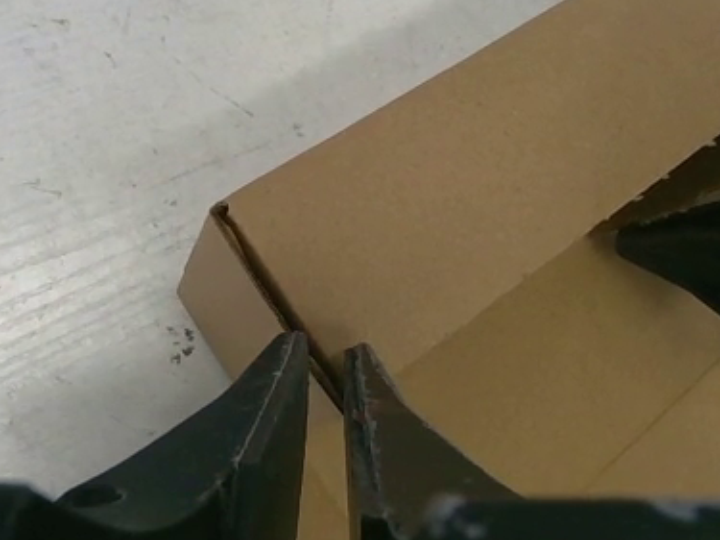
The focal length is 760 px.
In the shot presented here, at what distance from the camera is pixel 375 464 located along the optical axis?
0.280ft

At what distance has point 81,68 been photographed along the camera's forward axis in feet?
0.77

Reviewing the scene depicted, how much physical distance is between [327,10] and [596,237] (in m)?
0.13

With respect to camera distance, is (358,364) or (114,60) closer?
(358,364)

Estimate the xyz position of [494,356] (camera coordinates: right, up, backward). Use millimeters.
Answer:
(47, -30, -267)

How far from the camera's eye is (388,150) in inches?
6.40

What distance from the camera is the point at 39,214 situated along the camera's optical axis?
0.22 m

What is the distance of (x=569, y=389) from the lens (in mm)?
275

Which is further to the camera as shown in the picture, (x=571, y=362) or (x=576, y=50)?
(x=571, y=362)

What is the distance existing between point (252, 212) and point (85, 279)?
97 millimetres

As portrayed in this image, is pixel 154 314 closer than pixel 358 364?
No

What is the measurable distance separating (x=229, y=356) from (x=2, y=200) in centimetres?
8.2

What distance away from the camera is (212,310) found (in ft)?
0.67

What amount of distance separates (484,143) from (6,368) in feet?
0.49

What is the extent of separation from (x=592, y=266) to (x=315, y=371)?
167 mm

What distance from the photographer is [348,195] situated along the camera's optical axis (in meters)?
0.16

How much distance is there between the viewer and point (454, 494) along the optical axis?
0.08m

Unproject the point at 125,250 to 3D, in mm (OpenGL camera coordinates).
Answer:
(-72, 6, -231)

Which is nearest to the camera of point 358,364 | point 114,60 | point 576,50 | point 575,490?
point 358,364

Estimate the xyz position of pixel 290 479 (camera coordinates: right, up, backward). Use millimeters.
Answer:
(-12, -37, -132)

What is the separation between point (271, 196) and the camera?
0.504ft

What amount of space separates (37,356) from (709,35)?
0.21 metres

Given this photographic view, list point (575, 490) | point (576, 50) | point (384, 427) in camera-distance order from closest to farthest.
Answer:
1. point (384, 427)
2. point (576, 50)
3. point (575, 490)
